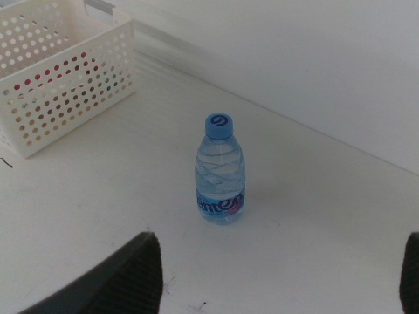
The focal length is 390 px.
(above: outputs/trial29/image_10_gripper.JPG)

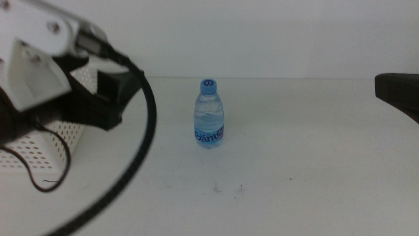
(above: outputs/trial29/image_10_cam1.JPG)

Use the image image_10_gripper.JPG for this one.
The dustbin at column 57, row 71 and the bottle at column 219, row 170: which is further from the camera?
dustbin
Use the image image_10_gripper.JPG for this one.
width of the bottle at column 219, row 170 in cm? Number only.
6.2
